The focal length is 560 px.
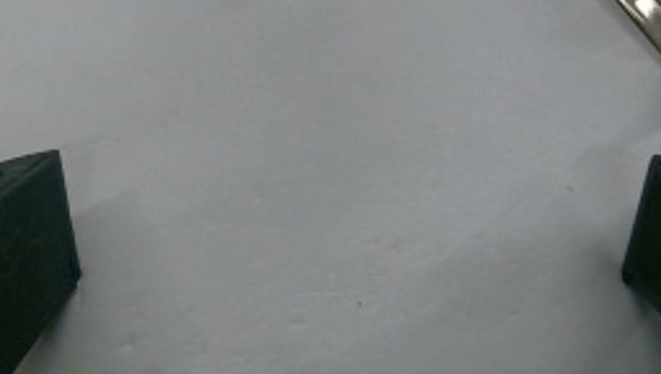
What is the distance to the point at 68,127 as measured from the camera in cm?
9.9

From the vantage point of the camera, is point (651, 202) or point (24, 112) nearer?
point (651, 202)

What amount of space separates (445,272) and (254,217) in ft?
0.11

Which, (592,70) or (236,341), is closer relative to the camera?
(236,341)

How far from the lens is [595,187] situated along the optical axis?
0.337 feet

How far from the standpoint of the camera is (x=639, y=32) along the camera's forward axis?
4.65 inches

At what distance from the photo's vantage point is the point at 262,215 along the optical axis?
0.10 metres

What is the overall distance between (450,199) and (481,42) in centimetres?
3.6

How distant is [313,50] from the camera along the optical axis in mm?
110

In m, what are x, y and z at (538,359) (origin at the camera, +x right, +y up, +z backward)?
(0.033, -0.027, -0.090)

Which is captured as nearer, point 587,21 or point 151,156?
point 151,156

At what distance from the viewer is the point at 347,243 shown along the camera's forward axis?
9.5 cm

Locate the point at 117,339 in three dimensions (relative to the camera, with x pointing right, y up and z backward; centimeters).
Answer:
(-3.3, -2.4, -8.5)

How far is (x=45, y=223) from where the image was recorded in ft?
0.24

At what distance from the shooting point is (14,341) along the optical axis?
0.217 ft

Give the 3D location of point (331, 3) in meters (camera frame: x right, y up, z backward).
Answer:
(0.000, 0.038, -0.115)

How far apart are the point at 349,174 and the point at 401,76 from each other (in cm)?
2.4

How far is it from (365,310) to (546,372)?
0.03 meters

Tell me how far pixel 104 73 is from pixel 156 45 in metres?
0.01

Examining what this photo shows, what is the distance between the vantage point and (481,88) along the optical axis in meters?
0.11

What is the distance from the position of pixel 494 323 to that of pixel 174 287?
0.171ft
